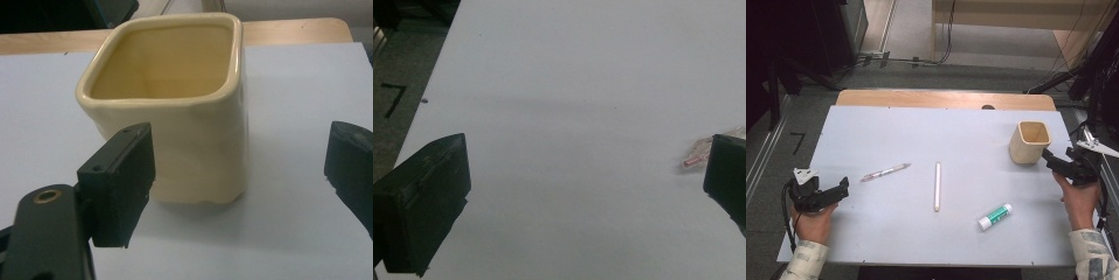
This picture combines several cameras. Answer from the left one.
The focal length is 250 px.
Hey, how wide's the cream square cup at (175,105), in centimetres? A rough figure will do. 8 centimetres, roughly.
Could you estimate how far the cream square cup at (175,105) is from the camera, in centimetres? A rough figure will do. The depth is 11 centimetres.
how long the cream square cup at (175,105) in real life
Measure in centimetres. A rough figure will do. 13 centimetres, roughly.
